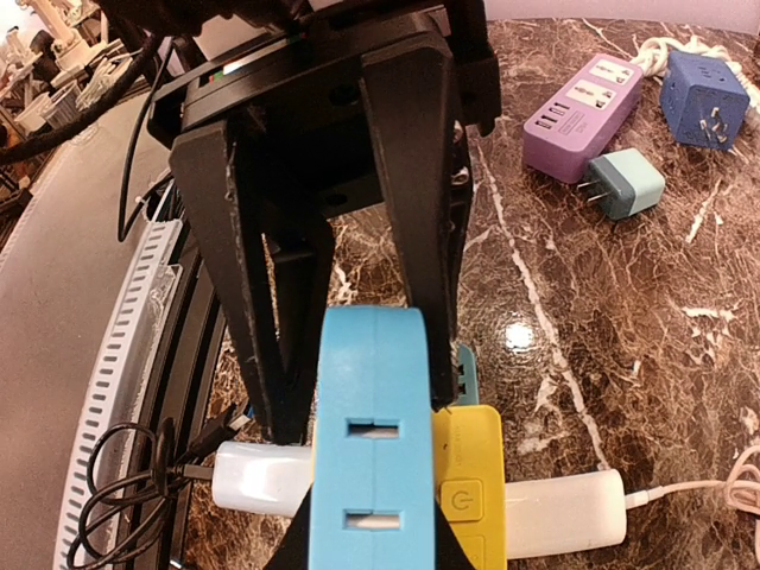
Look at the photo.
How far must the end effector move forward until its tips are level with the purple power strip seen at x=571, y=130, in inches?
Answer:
8.3 in
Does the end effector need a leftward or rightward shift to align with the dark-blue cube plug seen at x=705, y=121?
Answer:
right
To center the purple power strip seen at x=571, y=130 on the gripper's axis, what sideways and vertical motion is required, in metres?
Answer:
right 0.141 m; up 0.079 m
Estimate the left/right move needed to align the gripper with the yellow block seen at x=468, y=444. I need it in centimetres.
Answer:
right 2.8 cm
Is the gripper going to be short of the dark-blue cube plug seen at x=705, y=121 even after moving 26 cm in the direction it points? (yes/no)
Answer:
no
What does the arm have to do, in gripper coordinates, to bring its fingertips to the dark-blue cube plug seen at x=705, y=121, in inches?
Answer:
right 10.6 in; up 4.2 in; forward 8.0 in
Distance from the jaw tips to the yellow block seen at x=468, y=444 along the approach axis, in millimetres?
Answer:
17 mm
